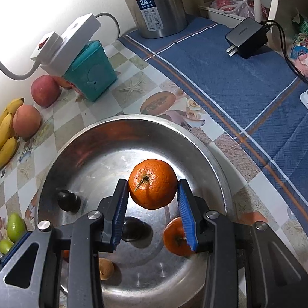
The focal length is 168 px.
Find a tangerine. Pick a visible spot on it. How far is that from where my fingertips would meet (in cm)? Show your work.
Where the fingertips would meet: at (152, 186), depth ~ 12.9 cm
Tangerine: at (153, 184), depth ~ 10.6 cm
Forward = object depth - fingertip depth = 10.6 - 12.9 = -2.3 cm
Right of the fingertips ~ 0.0 cm
Down from the fingertips ~ -0.8 cm
Straight-line distance = sqrt(forward**2 + right**2 + down**2) = sqrt((-2.3)**2 + 0.0**2 + (-0.8)**2) = 2.4 cm
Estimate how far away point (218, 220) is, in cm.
7.1
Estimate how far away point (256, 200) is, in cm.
13.3
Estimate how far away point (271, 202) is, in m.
0.127
